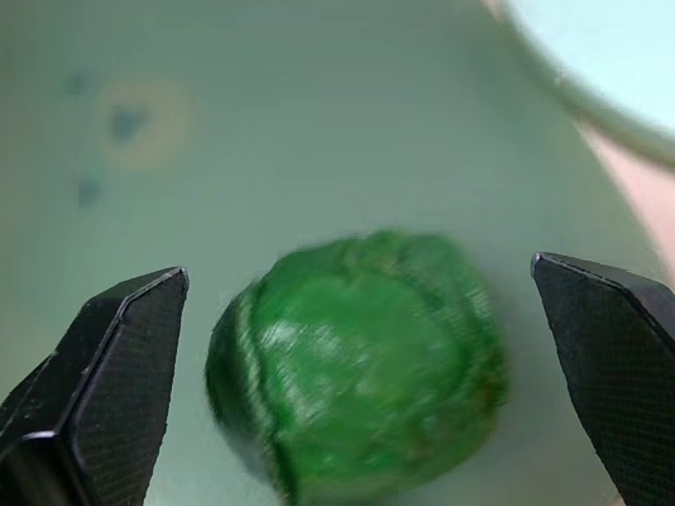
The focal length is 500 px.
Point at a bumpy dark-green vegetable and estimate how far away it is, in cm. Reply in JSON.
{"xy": [358, 376], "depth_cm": 9.5}
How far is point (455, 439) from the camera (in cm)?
9.5
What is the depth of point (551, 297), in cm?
9.7
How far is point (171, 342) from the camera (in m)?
0.091
